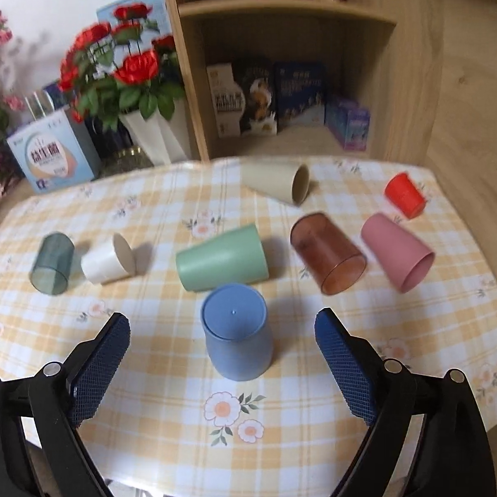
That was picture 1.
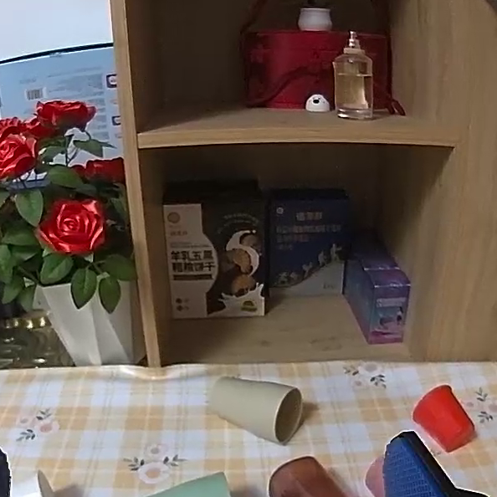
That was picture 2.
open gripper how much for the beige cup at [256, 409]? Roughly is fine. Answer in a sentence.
I'd say 6 cm.

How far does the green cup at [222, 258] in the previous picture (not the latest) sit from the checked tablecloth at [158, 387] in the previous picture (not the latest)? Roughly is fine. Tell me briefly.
17 cm or so.

